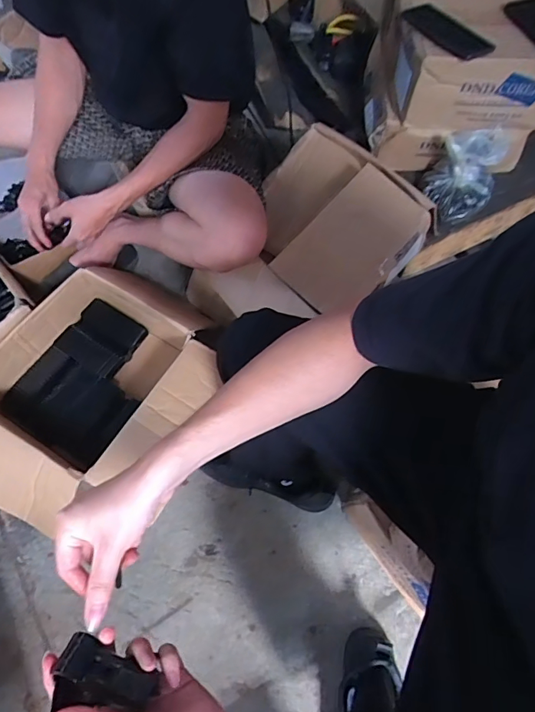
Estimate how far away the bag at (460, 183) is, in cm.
93.1
